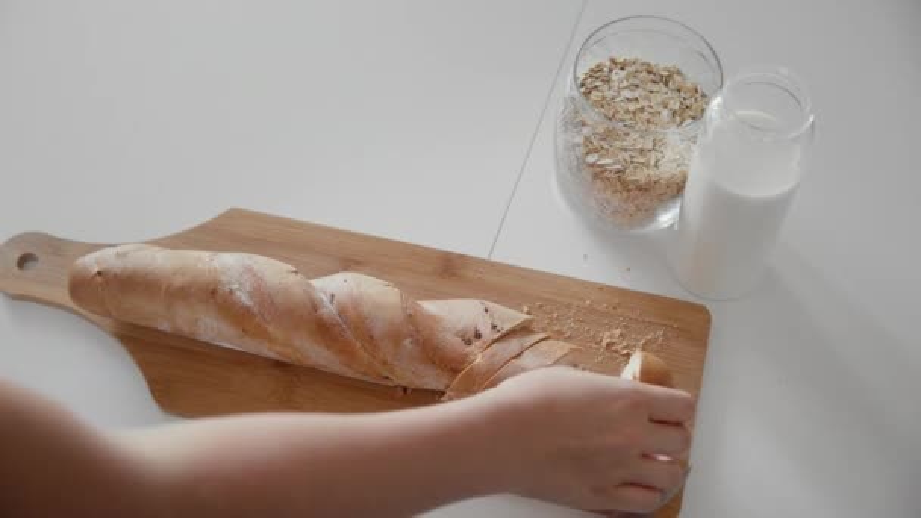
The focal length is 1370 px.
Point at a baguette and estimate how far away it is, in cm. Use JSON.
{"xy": [314, 317], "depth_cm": 90.2}
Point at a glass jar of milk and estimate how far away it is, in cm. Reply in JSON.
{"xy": [743, 180], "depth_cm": 88.3}
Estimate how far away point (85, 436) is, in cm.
70.9
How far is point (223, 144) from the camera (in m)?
1.058
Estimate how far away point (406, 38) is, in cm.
111.3
